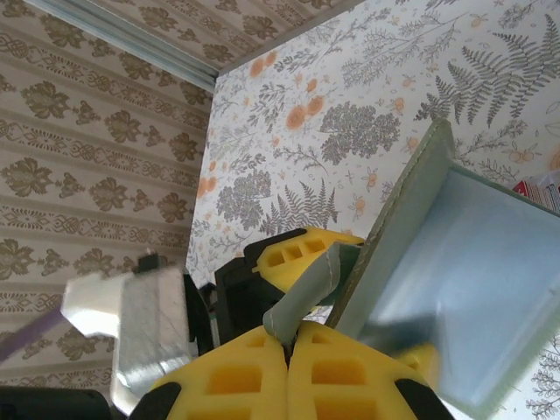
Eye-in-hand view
From where the picture was taken, the card holder at (464, 280) is about 0.14 metres away.
Of the spot at (410, 135) and the spot at (65, 155), the lower depth value goes to the spot at (410, 135).
Straight-line distance, the spot at (203, 298) to the card holder at (464, 280): 0.13 metres.
